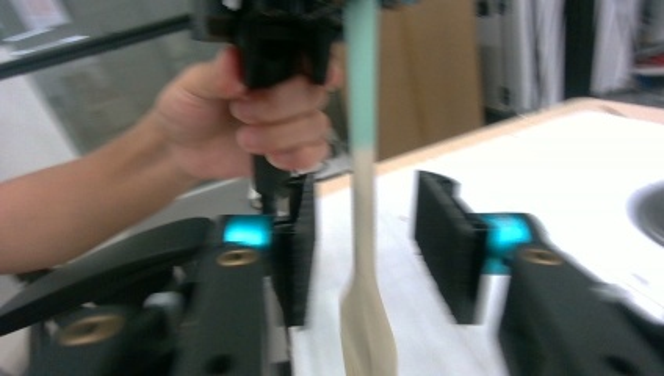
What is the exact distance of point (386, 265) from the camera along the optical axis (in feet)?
1.09

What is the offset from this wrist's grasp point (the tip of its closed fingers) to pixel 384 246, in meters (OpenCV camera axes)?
(0.047, 0.056, 0.247)

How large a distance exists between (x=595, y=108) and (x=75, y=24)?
2.70 metres

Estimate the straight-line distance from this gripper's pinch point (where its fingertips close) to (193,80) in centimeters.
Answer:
16.3

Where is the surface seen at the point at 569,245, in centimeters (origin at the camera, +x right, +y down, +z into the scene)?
(20.4, 5.0, 29.1)

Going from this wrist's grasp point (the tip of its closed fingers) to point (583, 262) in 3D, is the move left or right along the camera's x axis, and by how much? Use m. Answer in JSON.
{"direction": "right", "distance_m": 0.192}

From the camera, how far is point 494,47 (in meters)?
2.13

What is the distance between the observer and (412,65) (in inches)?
67.16

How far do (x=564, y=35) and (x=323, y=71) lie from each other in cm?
135.1

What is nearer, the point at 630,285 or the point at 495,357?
the point at 495,357

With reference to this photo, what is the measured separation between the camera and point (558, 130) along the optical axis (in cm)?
50.0

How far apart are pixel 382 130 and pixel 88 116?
2083 millimetres

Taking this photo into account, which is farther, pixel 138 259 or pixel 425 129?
pixel 425 129

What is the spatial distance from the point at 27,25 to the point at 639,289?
2.94m

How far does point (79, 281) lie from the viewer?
0.34 meters

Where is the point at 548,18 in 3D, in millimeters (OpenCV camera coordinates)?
(727, -567, 1130)

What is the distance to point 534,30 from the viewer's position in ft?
3.71

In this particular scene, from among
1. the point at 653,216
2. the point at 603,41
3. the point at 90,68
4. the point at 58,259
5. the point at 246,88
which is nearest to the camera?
the point at 246,88

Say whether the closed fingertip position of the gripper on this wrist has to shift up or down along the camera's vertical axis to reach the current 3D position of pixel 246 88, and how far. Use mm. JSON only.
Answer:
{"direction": "up", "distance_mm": 66}

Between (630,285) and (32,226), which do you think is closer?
(630,285)

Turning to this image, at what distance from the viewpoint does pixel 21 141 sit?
232.8cm

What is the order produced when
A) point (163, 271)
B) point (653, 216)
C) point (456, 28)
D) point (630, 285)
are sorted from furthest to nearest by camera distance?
point (456, 28)
point (163, 271)
point (653, 216)
point (630, 285)

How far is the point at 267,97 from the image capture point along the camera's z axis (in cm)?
21.0

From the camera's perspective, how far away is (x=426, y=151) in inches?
22.38

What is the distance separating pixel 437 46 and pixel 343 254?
1.63m

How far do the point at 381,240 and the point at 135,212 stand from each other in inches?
9.44

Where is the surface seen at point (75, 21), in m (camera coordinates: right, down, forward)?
(-1.588, -1.033, 2.098)
